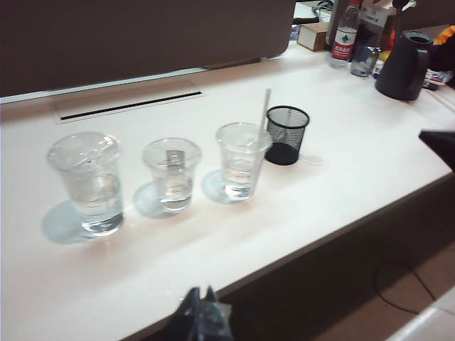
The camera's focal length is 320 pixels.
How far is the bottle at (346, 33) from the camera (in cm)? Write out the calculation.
Actual size: about 6.2 cm
Edge pixels: (337, 31), (355, 36)
Size in pixels = sqrt((355 - 337)^2 + (36 - 31)^2) = 19 px
Depth = focal length * actual size / size in pixels = 320 * 6.2 / 19 = 104.4 cm
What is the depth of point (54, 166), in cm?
42.7
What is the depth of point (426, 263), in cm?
147.8
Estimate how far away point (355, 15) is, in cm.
106.4
